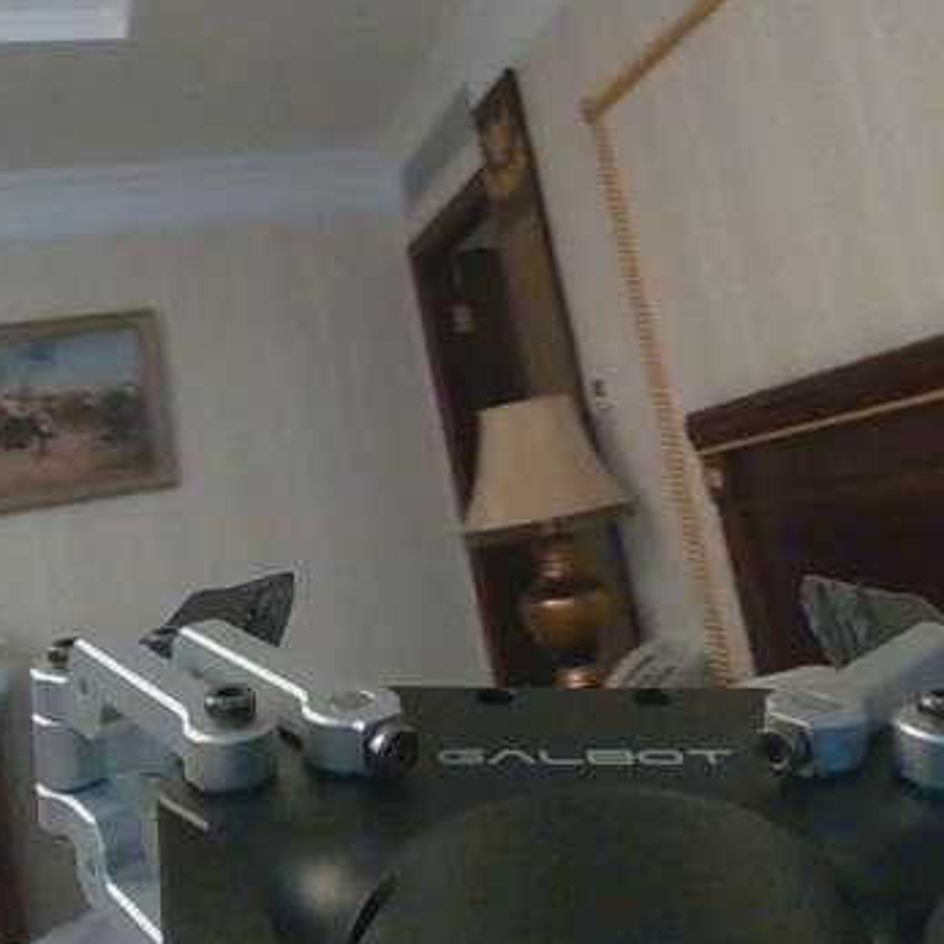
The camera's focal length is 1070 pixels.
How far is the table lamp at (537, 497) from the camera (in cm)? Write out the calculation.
Actual size ~ 59.7 cm
Opposite edges: (485, 410), (610, 621)
Apparent size = sqrt((610 - 485)**2 + (621 - 410)**2) = 245 px
Depth = focal length * actual size / apparent size = 1070 * 59.7 / 245 = 260.7 cm
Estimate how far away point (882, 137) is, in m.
1.765
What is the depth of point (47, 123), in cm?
326.4
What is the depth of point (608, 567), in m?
2.776
